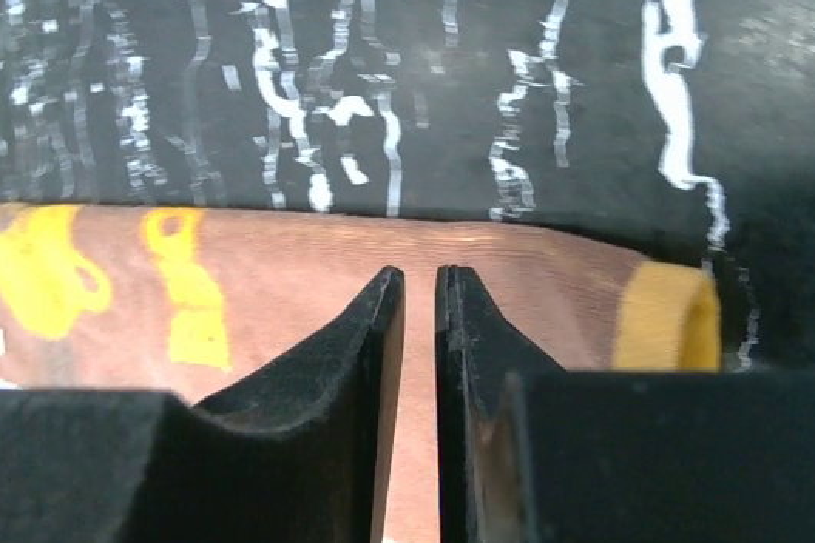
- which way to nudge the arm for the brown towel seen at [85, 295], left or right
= left
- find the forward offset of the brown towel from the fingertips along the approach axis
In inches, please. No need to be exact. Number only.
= 4
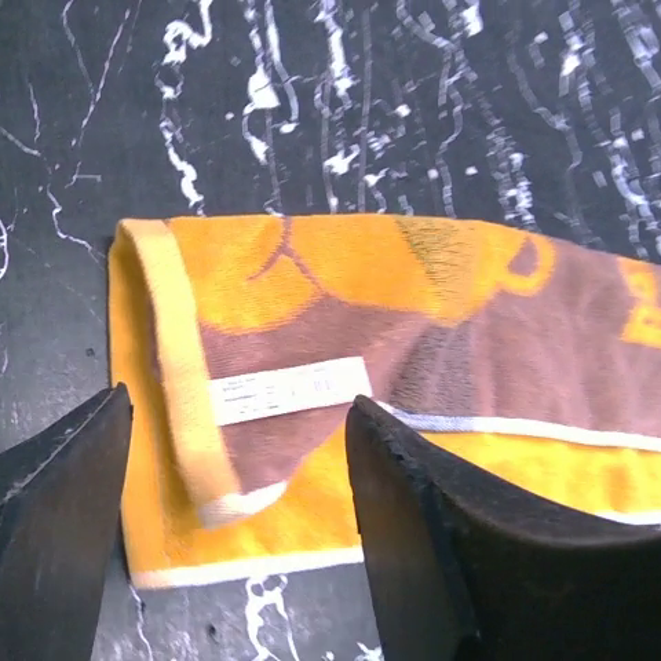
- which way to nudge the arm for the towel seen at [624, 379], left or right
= right
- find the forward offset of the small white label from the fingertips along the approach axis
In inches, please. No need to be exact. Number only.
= 2
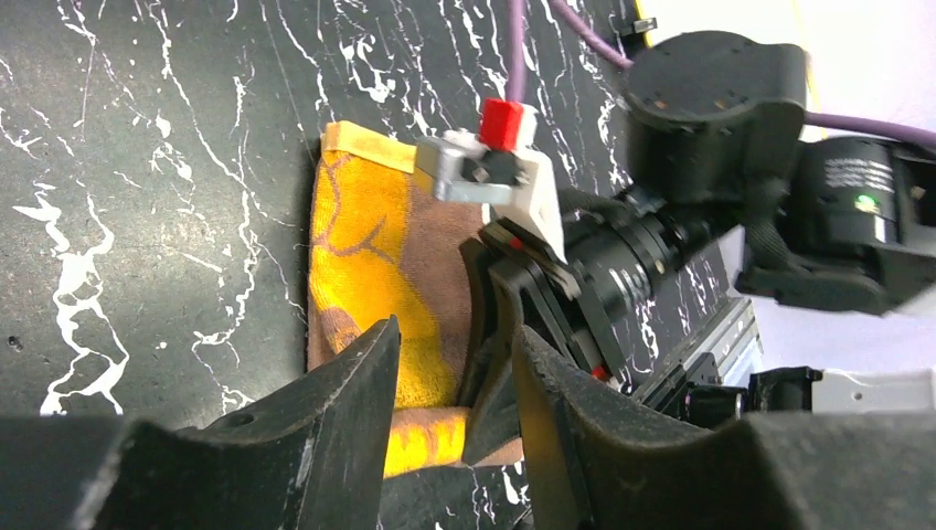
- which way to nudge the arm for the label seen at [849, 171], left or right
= right
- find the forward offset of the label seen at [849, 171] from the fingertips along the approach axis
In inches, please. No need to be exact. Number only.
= 4
